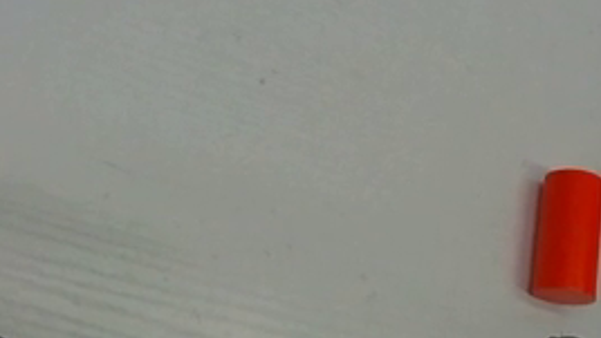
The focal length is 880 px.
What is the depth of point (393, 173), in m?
0.33
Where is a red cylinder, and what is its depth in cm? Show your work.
Pixel: (572, 193)
Endpoints: (562, 303), (572, 169)
Apparent size = sqrt((572 - 562)^2 + (303 - 169)^2) = 134 px
Physical size ≈ 5.4 cm
Depth = focal length * physical size / apparent size = 880 * 5.4 / 134 = 35.5 cm
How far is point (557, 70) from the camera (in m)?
0.38
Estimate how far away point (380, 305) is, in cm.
31.4
